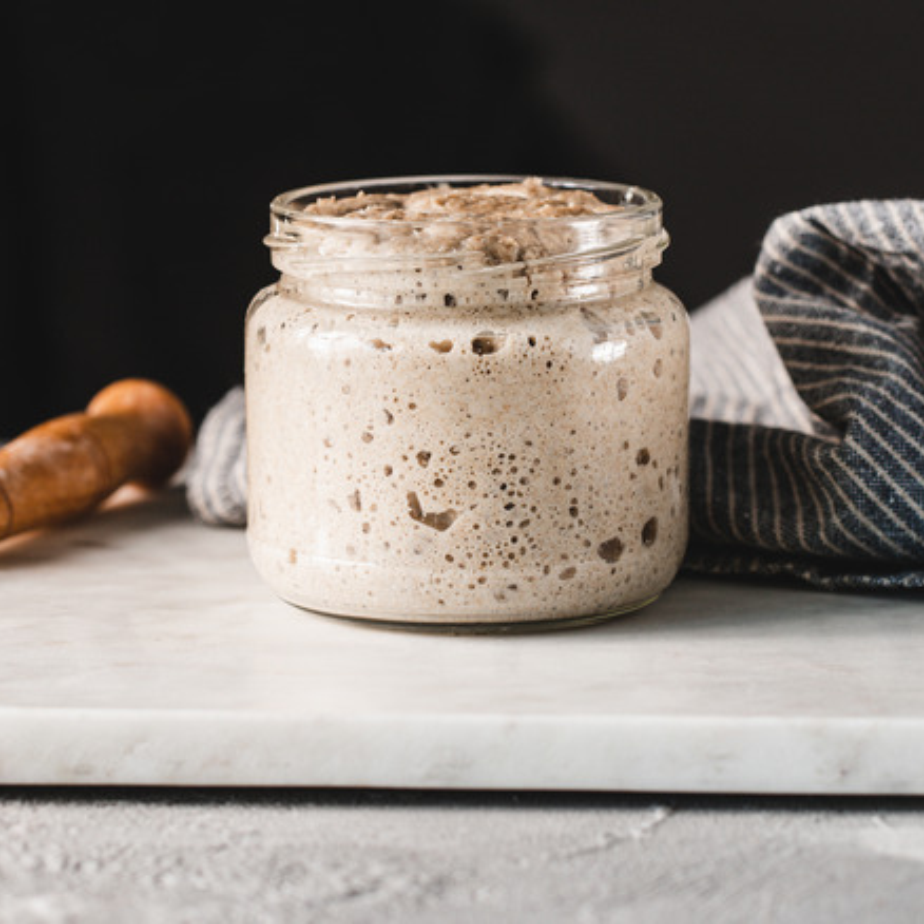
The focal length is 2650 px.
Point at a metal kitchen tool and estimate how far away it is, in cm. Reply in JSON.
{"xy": [5, 498], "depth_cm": 60.2}
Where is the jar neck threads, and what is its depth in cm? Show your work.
Pixel: (465, 249)
Edge pixels: (271, 254), (667, 241)
Span in pixels = √((667 - 271)² + (254 - 241)²) = 396 px
Physical span ≈ 7.8 cm
Distance from the camera = focal length · physical span / span in pixels = 2650 · 7.8 / 396 = 52.2 cm
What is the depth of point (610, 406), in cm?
52.8
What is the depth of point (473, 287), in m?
0.518
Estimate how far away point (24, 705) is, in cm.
49.7
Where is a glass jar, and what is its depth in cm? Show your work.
Pixel: (465, 406)
Edge pixels: (385, 182), (549, 625)
Span in pixels = √((549 - 385)² + (625 - 182)²) = 472 px
Physical span ≈ 9.4 cm
Distance from the camera = focal length · physical span / span in pixels = 2650 · 9.4 / 472 = 52.8 cm
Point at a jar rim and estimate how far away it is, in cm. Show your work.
Pixel: (429, 182)
Edge pixels: (268, 203), (661, 199)
Span in pixels = √((661 - 268)² + (203 - 199)²) = 393 px
Physical span ≈ 8.4 cm
Distance from the camera = focal length · physical span / span in pixels = 2650 · 8.4 / 393 = 56.6 cm
